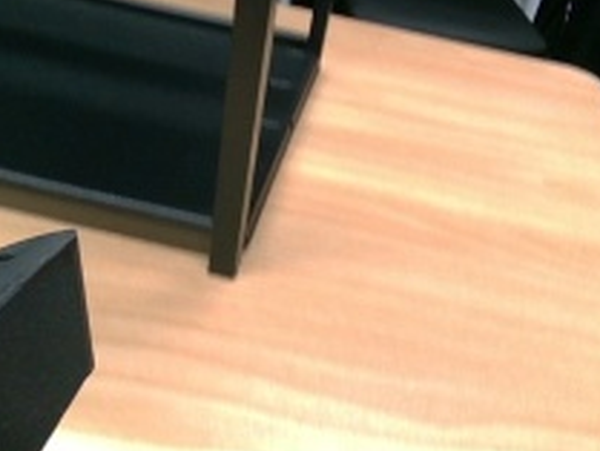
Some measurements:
Tell me whether the point at (297, 443) is closer to the camera than the point at (443, 300).
[A] Yes [B] No
A
How far away does the point at (432, 397) sit from the point where this was shot?
[A] 11 cm [B] 7 cm [C] 20 cm [D] 34 cm
C
what's the real distance the point at (297, 443) to the point at (443, 300)
[A] 9 cm [B] 5 cm
A
How far is the point at (546, 417) from where the picture was taken?
[A] 20 cm [B] 152 cm [C] 39 cm [D] 77 cm
A
Depth of the point at (500, 449) from the viewer?
[A] 19 cm [B] 9 cm
A
How far is the point at (455, 406) from me, looking through this camera?
[A] 20 cm [B] 32 cm
A
How far apart, point to point, are the point at (455, 406) and the point at (546, 417)?
[A] 3 cm [B] 2 cm [C] 5 cm
A
